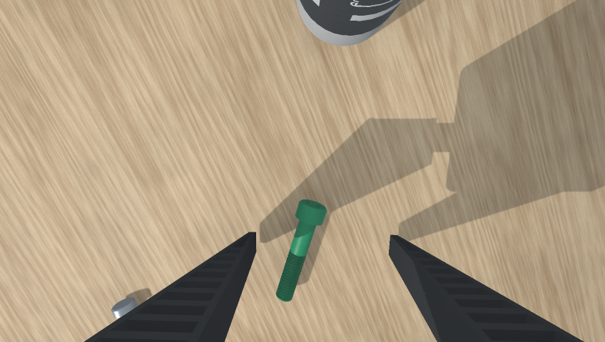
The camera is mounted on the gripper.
viewer distance to the bolt at [300, 246]	13.3 cm.
distance camera to point [337, 221]	14.4 cm.
point [397, 110] camera distance	13.4 cm.
point [486, 142] distance from viewpoint	13.7 cm.
estimated depth of point [522, 211]	14.4 cm.
point [182, 70] camera distance	13.0 cm.
